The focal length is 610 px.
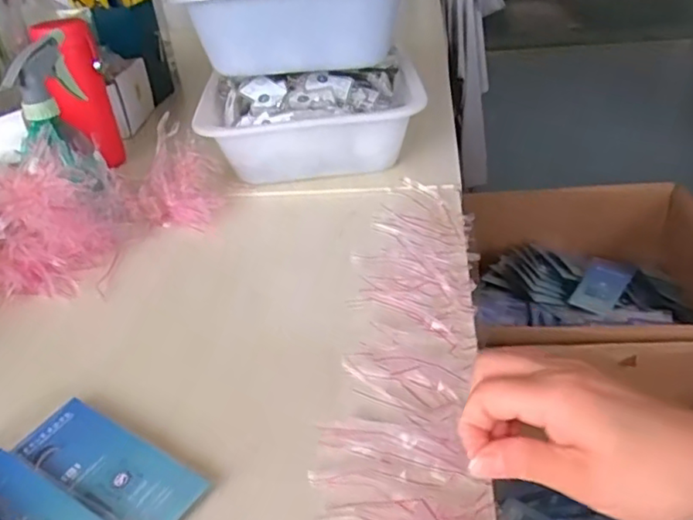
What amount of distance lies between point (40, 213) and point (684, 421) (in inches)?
20.13

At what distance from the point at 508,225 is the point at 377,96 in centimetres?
81.8

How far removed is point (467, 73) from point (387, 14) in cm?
111.1

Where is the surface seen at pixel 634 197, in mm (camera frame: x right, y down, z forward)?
(623, -135, 1326)

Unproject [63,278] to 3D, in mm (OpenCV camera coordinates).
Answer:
(-249, 16, 540)

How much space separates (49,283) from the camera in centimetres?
53.0

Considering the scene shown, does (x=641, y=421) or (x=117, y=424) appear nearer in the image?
(x=641, y=421)

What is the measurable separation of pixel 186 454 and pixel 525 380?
8.52 inches

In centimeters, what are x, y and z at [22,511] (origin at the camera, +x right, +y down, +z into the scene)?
(-18.2, 14.1, 34.6)

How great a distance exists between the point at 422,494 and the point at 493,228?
3.774ft

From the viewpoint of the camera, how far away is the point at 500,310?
125.7cm

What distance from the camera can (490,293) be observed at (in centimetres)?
132.0

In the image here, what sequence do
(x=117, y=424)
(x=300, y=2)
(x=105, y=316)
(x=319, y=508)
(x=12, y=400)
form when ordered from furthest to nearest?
(x=300, y=2) > (x=105, y=316) > (x=12, y=400) > (x=117, y=424) > (x=319, y=508)

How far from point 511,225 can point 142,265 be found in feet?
3.38

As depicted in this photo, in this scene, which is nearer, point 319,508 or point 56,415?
point 319,508

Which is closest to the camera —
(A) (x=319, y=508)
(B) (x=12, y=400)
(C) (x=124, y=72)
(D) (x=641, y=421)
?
(D) (x=641, y=421)

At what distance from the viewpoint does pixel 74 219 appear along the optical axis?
22.26 inches

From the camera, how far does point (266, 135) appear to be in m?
0.62

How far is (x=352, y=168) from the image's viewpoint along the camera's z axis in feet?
2.20

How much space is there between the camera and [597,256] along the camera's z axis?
141.0cm

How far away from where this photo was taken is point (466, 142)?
1.79 meters

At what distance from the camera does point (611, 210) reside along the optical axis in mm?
1350

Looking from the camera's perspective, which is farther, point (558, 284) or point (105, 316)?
point (558, 284)
